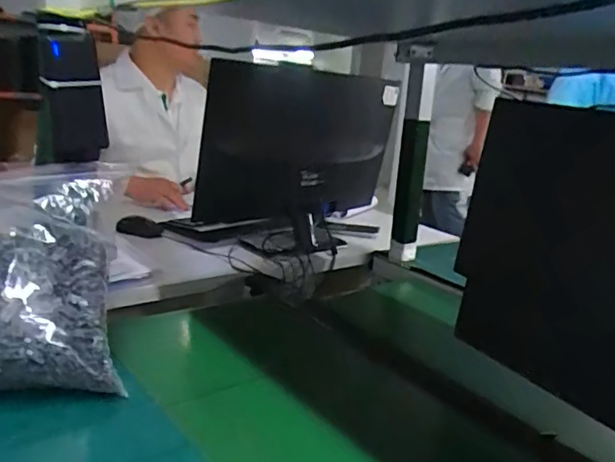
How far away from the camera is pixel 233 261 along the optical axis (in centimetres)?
107.8

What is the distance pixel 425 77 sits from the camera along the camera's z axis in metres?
1.05

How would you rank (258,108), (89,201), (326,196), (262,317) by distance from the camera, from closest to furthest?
(89,201), (262,317), (258,108), (326,196)

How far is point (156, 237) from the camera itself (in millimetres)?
1185

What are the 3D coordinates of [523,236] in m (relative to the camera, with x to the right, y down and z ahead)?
(0.255, 0.006, 0.645)

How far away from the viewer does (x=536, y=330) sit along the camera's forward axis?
2.105 feet

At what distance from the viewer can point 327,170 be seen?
1.15m

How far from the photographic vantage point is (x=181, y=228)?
1.19m

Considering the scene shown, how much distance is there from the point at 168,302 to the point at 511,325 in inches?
21.93

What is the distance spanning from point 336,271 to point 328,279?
0.03 meters

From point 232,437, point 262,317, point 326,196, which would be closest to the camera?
point 232,437

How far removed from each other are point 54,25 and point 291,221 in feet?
2.09

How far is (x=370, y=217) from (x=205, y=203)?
64.6cm

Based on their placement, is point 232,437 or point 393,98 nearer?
point 232,437

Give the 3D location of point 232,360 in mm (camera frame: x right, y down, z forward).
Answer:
(-119, 207, 873)

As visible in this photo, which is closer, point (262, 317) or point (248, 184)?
point (262, 317)

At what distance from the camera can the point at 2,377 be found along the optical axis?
0.56 metres

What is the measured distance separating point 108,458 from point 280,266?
1.995ft

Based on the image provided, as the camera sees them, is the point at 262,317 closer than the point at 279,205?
Yes

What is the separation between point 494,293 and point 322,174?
21.73 inches

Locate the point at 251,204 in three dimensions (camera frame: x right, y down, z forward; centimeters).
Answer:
(-11.8, -5.5, 114.8)

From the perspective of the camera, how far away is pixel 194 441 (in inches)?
20.53

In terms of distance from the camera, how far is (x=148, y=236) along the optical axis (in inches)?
46.82
